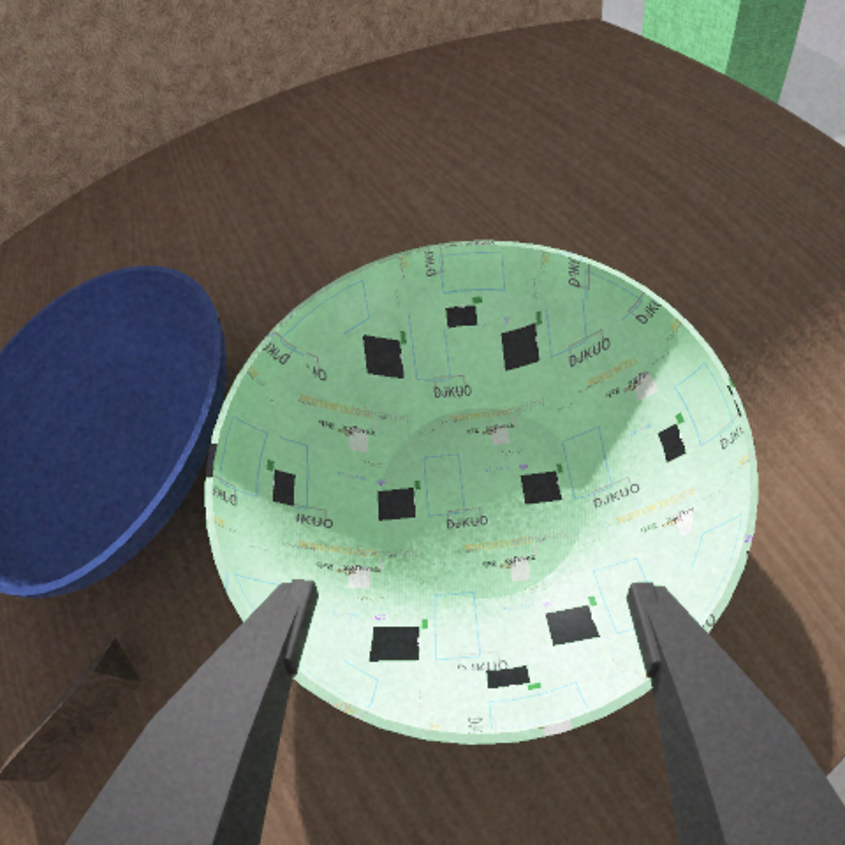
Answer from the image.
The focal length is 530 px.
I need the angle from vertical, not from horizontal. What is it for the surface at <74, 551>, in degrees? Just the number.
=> 57
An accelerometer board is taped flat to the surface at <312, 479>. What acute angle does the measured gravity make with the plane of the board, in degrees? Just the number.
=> 49
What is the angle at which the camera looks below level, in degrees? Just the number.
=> 58
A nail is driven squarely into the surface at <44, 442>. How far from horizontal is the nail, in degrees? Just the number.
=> 60
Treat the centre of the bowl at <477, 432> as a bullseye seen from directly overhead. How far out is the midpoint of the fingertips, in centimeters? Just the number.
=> 7.7
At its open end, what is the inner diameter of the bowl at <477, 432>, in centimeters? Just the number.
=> 23.4
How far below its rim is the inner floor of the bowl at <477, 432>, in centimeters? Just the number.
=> 6.8
